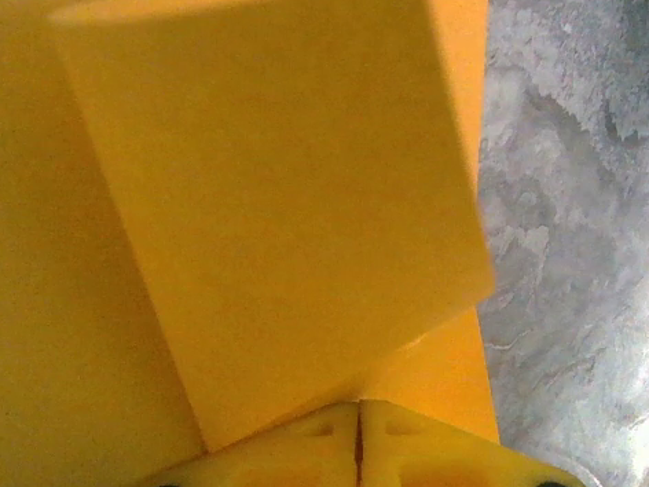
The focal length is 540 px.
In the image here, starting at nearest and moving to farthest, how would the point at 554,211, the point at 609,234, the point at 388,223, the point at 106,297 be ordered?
the point at 106,297 → the point at 388,223 → the point at 554,211 → the point at 609,234

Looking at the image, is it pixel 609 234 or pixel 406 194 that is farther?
pixel 609 234

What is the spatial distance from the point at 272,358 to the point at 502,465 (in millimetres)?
33

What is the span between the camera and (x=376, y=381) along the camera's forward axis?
0.093 m

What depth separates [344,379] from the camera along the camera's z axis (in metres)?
0.087

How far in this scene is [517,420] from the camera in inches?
5.94

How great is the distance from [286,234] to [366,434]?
0.031 meters

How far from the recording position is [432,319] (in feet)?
0.326

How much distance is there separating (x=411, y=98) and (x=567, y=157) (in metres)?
0.065

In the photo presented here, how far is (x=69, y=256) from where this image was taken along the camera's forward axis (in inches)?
2.12

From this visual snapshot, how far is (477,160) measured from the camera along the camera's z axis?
9.5 centimetres

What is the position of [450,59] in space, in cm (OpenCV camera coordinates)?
(2.0, -2.8, 8.2)

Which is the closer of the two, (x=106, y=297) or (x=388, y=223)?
(x=106, y=297)

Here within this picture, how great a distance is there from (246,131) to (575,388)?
0.542 feet

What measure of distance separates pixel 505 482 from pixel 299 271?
0.036 m

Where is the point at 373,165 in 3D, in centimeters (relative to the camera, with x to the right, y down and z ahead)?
(0.7, -1.1, 7.6)

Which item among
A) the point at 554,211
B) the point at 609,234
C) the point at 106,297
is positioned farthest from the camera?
the point at 609,234

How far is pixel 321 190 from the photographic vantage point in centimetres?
7.1

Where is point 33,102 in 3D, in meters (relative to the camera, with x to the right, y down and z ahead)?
(-0.025, -0.012, 0.047)

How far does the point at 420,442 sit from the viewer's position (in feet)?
0.242

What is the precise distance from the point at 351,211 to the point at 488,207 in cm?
4.1

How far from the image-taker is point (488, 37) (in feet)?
0.292

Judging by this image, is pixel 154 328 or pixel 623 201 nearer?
pixel 154 328
